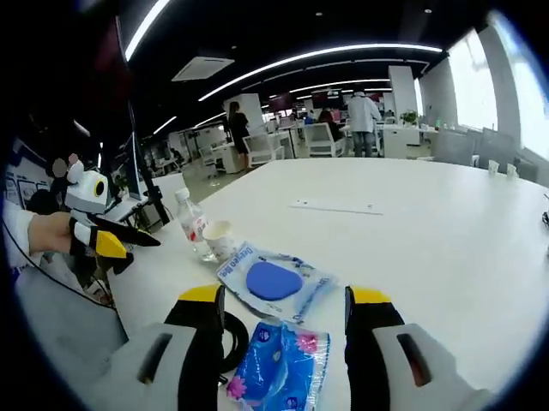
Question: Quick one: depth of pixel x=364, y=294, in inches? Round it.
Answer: 4 inches or so.

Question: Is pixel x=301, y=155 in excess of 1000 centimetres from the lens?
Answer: no

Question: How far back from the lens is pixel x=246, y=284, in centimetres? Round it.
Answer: 30 centimetres from the camera.

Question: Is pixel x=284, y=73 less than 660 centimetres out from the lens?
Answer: yes

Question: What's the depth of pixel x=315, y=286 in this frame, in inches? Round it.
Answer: Somewhere near 11 inches.

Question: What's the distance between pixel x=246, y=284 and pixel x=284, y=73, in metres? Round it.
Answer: About 5.71 metres, straight-line.

